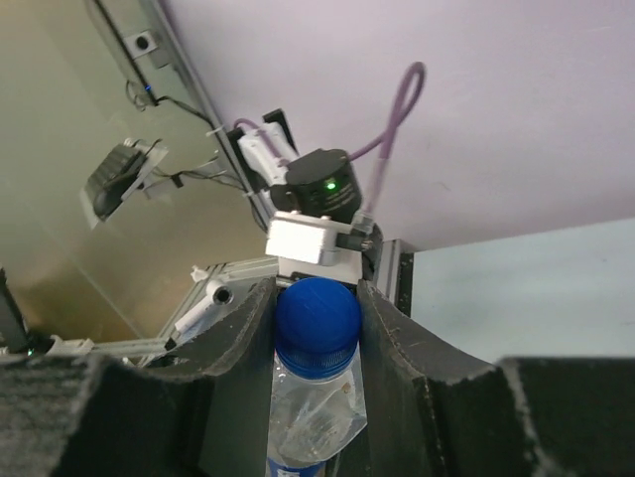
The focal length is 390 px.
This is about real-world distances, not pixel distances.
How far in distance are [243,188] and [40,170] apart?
27.86 inches

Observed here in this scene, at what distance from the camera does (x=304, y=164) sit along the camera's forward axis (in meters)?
0.33

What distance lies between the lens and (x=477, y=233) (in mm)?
864

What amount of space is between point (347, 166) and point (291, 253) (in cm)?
10.6

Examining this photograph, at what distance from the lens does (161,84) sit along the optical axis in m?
0.80

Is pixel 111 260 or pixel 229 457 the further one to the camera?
pixel 111 260

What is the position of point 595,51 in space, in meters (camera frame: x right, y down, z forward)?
(0.444, -0.308, 0.622)

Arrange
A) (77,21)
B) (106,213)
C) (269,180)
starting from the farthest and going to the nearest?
(77,21) → (106,213) → (269,180)

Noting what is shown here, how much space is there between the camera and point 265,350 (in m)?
0.11

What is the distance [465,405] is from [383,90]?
759mm

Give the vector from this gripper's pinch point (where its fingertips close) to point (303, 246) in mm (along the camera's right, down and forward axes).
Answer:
(-10, -13, 83)

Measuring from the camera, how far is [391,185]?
847 mm

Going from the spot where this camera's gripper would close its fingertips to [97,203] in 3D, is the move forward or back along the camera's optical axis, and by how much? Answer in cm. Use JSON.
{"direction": "forward", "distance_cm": 52.3}

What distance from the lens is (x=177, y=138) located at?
2.870 feet

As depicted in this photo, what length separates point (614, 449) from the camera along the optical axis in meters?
0.03

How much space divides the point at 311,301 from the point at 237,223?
0.96 m

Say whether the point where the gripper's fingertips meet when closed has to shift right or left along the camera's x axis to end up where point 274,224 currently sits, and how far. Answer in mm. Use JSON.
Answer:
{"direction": "left", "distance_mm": 28}

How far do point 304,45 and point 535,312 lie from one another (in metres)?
0.62

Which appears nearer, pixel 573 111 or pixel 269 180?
pixel 269 180

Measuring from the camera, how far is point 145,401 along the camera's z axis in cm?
4.4

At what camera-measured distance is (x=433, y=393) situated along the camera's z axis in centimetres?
4.7

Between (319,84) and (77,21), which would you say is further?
(77,21)

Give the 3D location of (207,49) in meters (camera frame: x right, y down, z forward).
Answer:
(-0.225, -0.378, 0.759)

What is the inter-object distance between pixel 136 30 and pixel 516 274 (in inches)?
33.24

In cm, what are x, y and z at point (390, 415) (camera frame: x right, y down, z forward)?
(1.3, 3.4, 7.6)

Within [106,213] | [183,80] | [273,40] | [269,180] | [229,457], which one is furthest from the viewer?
[183,80]

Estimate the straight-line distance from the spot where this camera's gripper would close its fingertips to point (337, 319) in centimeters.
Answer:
2.1
